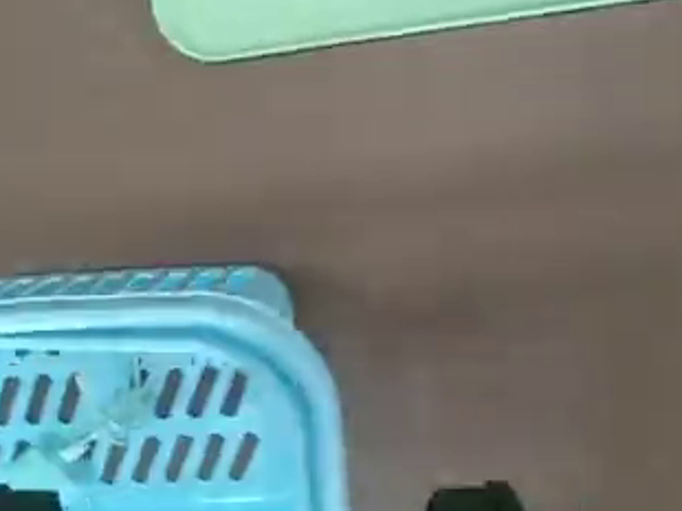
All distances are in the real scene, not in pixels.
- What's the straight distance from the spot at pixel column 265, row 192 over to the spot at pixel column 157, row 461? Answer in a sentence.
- It comes to 19.6 cm.
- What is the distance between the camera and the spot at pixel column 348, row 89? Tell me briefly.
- 49.5 cm from the camera.
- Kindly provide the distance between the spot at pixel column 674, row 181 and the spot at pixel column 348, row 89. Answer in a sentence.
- It comes to 19.8 cm.
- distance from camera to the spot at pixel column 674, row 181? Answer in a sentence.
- The camera is 50.4 cm from the spot at pixel column 674, row 181.
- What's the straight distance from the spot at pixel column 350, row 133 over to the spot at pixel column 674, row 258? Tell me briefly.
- Somewhere around 20.7 cm.
